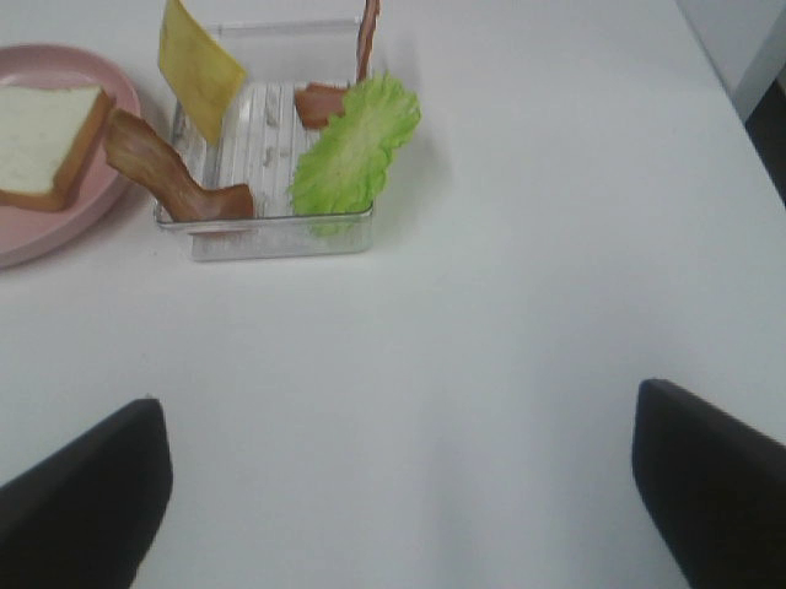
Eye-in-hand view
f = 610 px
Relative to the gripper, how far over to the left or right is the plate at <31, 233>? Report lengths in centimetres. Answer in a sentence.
The left-right offset of the plate at <31, 233> with respect to the end effector is 23.4 cm to the left.
